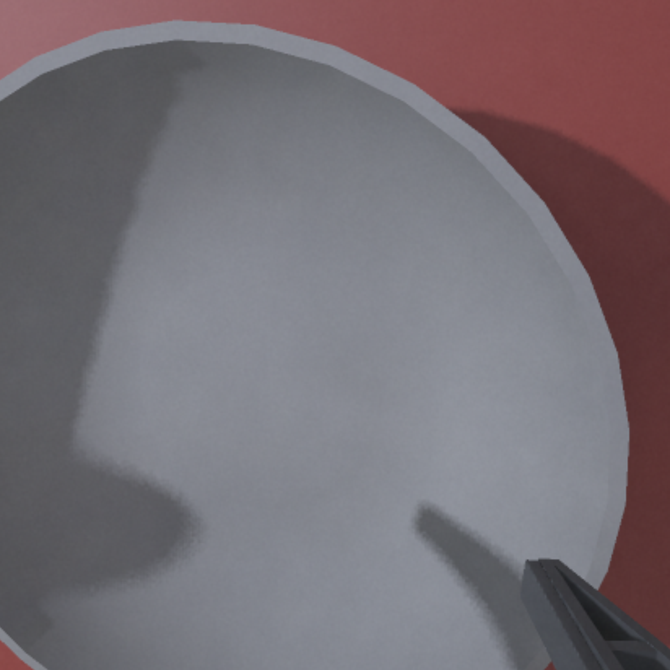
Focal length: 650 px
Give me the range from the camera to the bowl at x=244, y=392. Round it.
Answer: The bowl at x=244, y=392 sits 17 centimeters from the camera.
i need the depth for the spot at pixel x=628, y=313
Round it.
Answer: The picture puts the spot at pixel x=628, y=313 at a depth of 15 centimeters.
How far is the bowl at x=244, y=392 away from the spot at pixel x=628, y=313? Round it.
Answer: The Euclidean distance from the bowl at x=244, y=392 to the spot at pixel x=628, y=313 measures 9 centimeters.
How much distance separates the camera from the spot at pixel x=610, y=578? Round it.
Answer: The range from the camera to the spot at pixel x=610, y=578 is 16 centimeters.
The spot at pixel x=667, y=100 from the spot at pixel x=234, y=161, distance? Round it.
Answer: The estimated distance from the spot at pixel x=234, y=161 to the spot at pixel x=667, y=100 is 9 centimeters.
